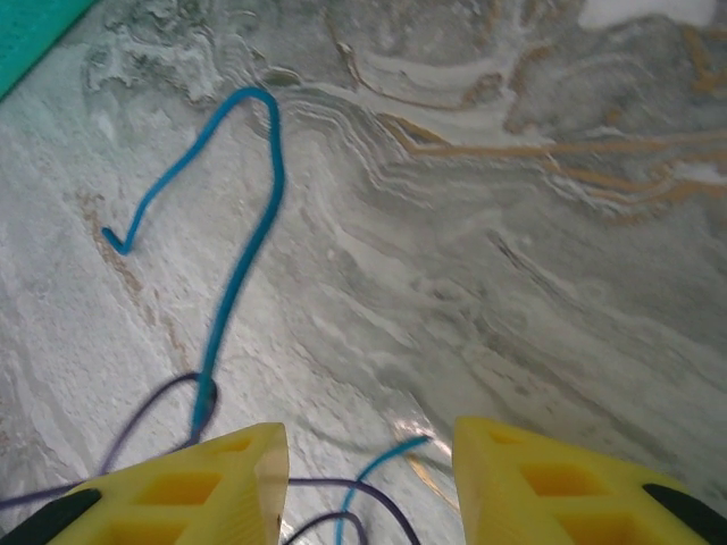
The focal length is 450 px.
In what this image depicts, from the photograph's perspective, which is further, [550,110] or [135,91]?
[135,91]

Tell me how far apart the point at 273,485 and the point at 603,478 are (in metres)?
0.056

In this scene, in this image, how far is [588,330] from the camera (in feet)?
0.289

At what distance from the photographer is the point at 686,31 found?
78 millimetres

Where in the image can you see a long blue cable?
(260, 233)

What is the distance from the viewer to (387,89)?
0.113 metres

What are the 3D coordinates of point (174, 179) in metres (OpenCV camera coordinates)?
(-0.071, -0.035, 0.165)

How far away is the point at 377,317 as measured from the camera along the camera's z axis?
0.381ft

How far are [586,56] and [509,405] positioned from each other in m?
0.074

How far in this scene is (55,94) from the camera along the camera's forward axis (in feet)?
0.726

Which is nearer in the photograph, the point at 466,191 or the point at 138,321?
the point at 466,191

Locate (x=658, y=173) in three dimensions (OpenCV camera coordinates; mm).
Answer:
(54, -18, 81)

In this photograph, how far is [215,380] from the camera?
0.154m

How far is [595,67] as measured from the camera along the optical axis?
0.283 ft

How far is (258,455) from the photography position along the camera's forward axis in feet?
0.244

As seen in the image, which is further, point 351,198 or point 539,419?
point 351,198

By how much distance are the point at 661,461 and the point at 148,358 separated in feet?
0.564

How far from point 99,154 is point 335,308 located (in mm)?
147
